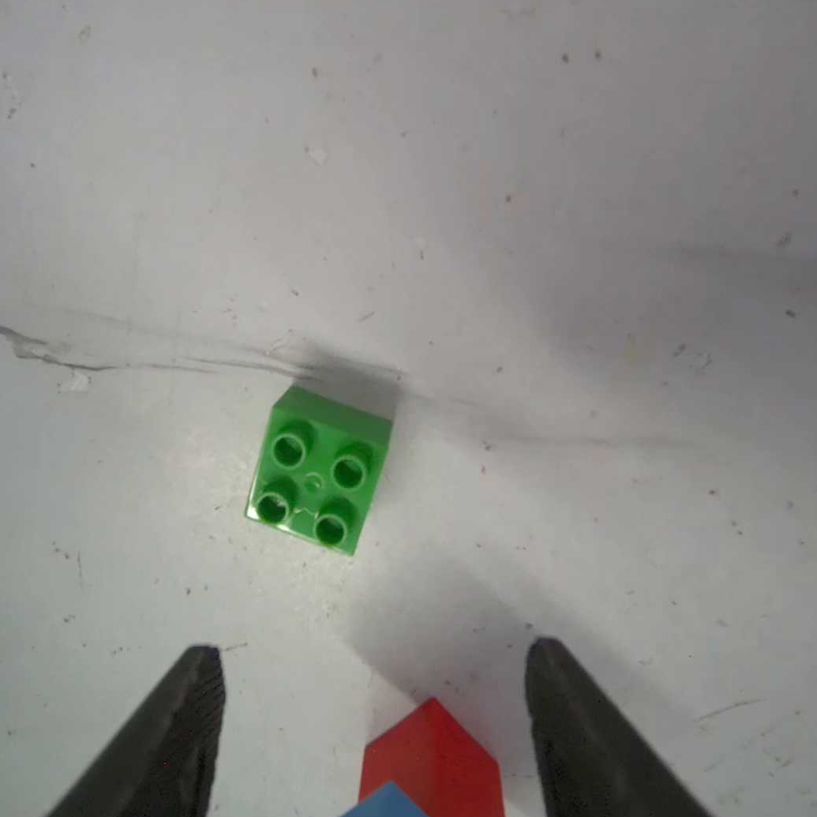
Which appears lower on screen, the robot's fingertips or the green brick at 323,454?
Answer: the robot's fingertips
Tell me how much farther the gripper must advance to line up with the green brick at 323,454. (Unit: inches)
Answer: 2.1
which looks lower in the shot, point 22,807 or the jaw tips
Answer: point 22,807
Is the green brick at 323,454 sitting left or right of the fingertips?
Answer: left
